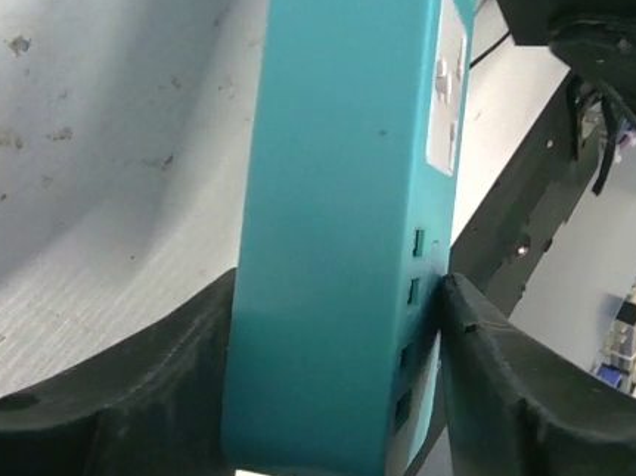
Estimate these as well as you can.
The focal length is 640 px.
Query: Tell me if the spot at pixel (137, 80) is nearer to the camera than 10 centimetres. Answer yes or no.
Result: No.
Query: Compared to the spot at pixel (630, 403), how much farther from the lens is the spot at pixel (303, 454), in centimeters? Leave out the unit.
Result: 3.6
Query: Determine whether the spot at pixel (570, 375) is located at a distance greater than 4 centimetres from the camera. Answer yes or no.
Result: Yes.
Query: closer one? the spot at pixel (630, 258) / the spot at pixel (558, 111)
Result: spot at pixel (558, 111)
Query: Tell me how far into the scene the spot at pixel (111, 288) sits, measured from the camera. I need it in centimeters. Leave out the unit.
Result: 17.9
